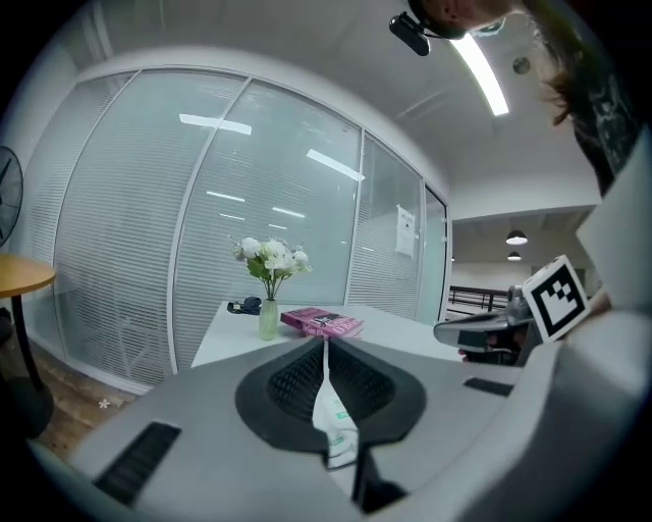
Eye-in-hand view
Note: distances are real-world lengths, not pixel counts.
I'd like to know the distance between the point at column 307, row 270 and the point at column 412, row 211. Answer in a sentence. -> The point at column 307, row 270 and the point at column 412, row 211 sit about 67.4 inches from each other.
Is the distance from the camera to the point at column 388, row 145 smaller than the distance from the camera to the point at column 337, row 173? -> no
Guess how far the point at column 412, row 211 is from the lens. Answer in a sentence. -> From the lens, the point at column 412, row 211 is about 62.9 inches away.
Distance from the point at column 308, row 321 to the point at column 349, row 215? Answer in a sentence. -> The direct distance between the point at column 349, row 215 and the point at column 308, row 321 works out to 35.4 inches.
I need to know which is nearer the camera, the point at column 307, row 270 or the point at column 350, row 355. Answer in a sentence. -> Of the point at column 307, row 270 and the point at column 350, row 355, the lower depth value goes to the point at column 350, row 355.
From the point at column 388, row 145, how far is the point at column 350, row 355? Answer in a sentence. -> The straight-line distance between the point at column 388, row 145 and the point at column 350, row 355 is 78.2 inches.
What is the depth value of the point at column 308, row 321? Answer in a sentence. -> The point at column 308, row 321 has a depth from the camera of 17.9 inches.
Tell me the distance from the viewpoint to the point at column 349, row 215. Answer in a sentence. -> The point at column 349, row 215 lies at roughly 44.7 inches from the camera.
